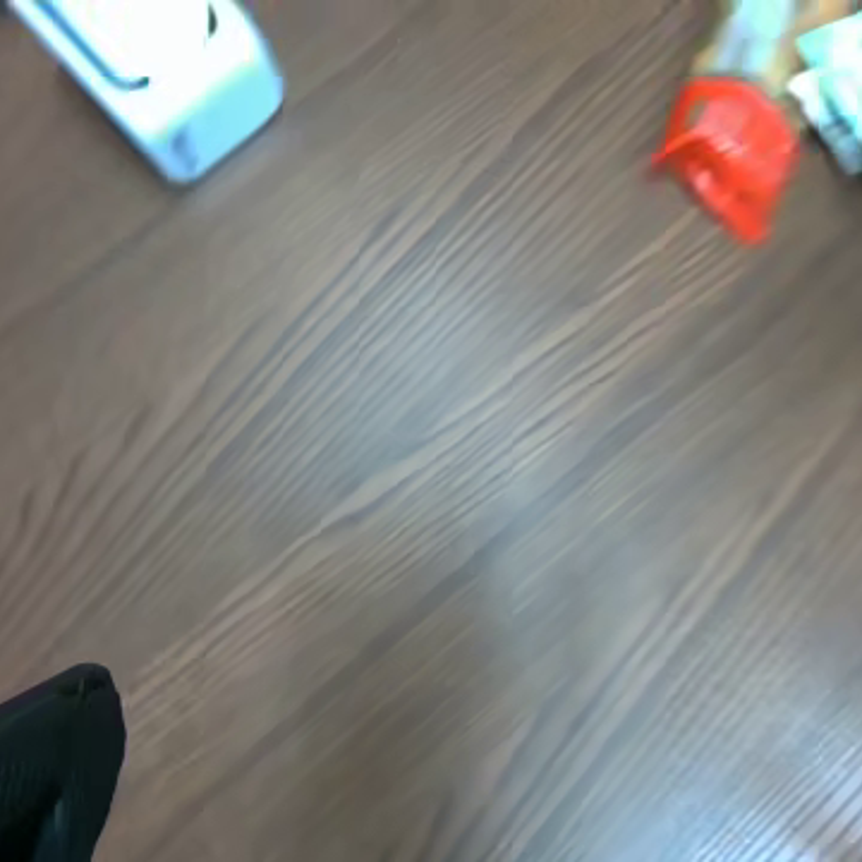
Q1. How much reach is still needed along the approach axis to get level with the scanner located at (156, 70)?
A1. Along the tool axis, the scanner located at (156, 70) sits beyond the tool tip by 39 centimetres.

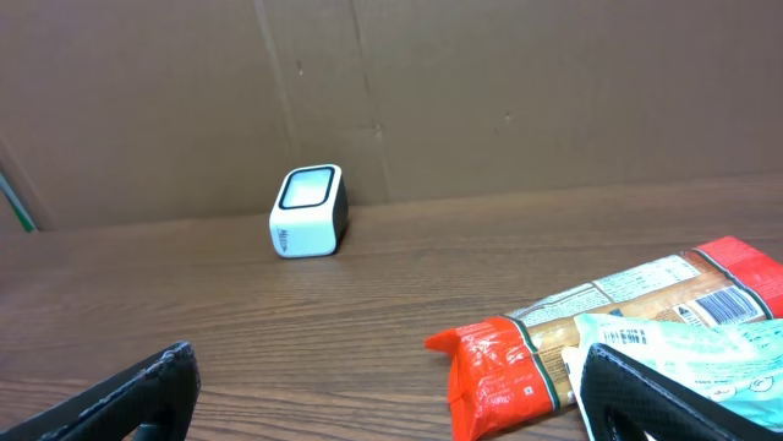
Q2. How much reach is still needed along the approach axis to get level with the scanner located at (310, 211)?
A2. Along the tool axis, the scanner located at (310, 211) sits beyond the tool tip by 40 centimetres.

